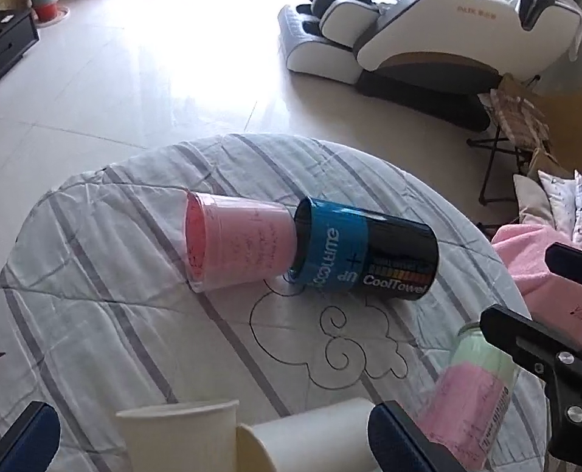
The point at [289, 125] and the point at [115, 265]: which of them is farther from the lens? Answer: The point at [289, 125]
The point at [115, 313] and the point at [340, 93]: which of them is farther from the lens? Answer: The point at [340, 93]
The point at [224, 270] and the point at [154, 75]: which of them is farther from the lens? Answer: The point at [154, 75]
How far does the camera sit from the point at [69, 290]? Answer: 24.1 cm
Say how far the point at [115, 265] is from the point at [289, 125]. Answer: 128.0 cm
